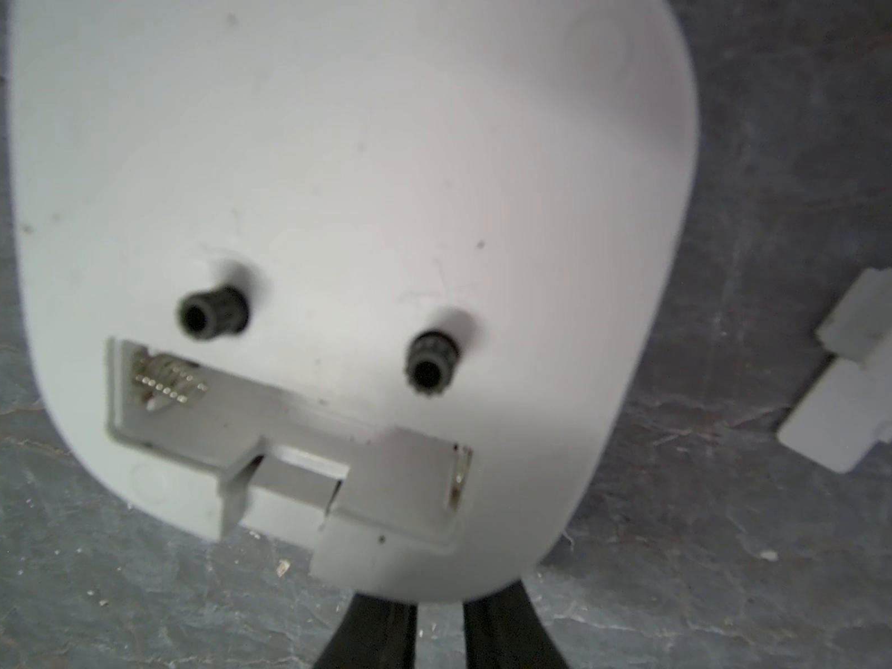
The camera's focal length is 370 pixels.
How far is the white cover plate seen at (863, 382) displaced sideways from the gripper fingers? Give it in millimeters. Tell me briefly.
For the white cover plate seen at (863, 382): 87 mm right.
